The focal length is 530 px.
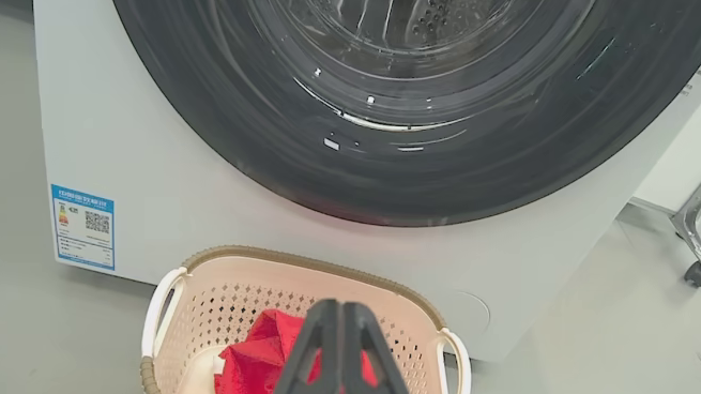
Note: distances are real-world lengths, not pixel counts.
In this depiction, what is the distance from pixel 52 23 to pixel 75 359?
1.039ft

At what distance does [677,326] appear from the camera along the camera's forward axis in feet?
2.983

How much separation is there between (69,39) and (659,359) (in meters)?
0.900

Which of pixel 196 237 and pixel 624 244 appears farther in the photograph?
pixel 624 244

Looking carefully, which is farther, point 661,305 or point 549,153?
point 661,305

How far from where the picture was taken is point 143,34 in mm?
403

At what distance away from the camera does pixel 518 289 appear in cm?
57.1

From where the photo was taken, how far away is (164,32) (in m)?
0.401

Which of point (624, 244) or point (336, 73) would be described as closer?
point (336, 73)

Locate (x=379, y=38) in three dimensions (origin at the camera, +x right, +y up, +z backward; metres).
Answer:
(0.026, 0.138, -0.472)

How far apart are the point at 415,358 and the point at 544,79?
0.960 ft

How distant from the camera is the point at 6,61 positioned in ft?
3.025

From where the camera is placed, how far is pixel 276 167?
1.464 ft

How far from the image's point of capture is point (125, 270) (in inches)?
22.60

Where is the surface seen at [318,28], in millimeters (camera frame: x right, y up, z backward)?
(-27, 146, -467)

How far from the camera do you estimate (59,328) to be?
53.8cm

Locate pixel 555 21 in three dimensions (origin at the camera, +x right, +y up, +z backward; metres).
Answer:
(0.167, 0.141, -0.434)

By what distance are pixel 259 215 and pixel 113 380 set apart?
0.709 feet

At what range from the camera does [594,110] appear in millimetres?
403

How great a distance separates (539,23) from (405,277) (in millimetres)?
280

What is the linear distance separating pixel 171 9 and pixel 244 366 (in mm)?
284
